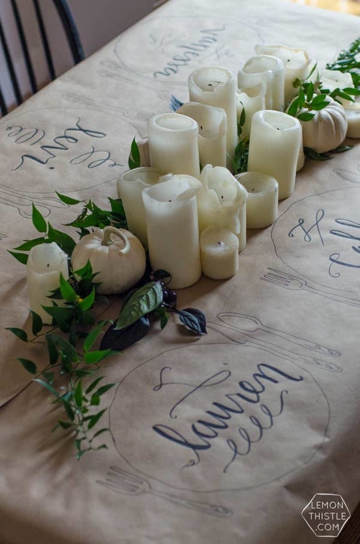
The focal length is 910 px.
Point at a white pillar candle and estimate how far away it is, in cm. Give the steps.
Position in the image: (173, 229)
Edge pixels: (168, 175), (179, 287)
Span in the image = √((179 - 168)² + (287 - 175)²) = 113 px
Actual span ≈ 15.0 cm
Distance from the camera = focal length · actual span / span in the image = 910 · 15.0 / 113 = 120.8 cm
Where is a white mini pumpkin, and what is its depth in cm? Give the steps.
Position in the image: (111, 259)
Edge pixels: (79, 241), (142, 275)
Span in the image = √((142 - 79)² + (275 - 241)²) = 72 px
Actual span ≈ 9.6 cm
Distance from the camera = focal length · actual span / span in the image = 910 · 9.6 / 72 = 121.3 cm
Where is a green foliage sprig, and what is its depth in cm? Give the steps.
Position in the image: (86, 328)
Edge pixels: (77, 457), (110, 198)
Span in the image = √((110 - 77)² + (457 - 198)²) = 261 px
Actual span ≈ 33.7 cm
Distance from the camera = focal length · actual span / span in the image = 910 · 33.7 / 261 = 117.5 cm
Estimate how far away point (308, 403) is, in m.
1.096
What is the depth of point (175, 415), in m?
1.088
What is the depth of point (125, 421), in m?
1.085
